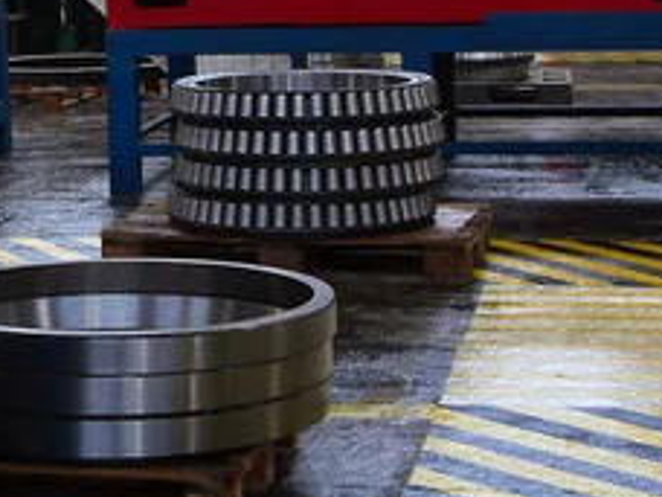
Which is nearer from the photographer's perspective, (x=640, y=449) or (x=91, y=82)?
(x=640, y=449)

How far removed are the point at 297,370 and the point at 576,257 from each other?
329 cm

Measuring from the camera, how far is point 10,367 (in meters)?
4.52

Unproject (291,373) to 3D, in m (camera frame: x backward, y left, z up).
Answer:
(-4.70, 0.09, -0.27)

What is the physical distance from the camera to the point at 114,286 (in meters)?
5.42

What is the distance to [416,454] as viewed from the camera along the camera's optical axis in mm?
5081

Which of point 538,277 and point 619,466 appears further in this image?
point 538,277

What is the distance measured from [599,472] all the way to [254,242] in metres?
2.78

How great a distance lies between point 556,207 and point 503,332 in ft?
8.82

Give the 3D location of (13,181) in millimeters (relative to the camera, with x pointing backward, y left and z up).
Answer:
(-10022, 1477, 310)

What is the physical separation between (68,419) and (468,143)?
612 cm

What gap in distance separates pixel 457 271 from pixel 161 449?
9.87ft

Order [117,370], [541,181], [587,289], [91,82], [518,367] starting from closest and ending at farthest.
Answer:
1. [117,370]
2. [518,367]
3. [587,289]
4. [541,181]
5. [91,82]

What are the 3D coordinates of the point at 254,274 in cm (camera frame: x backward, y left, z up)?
(-529, 19, -6)

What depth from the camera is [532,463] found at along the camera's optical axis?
498cm

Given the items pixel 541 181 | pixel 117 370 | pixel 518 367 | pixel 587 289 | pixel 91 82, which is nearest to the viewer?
pixel 117 370

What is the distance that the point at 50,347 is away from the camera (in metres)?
4.50

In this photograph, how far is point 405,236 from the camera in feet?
24.3

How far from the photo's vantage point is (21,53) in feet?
55.2

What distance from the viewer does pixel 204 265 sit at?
17.6 feet

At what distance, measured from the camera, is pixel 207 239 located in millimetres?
7479

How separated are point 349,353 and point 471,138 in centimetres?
539
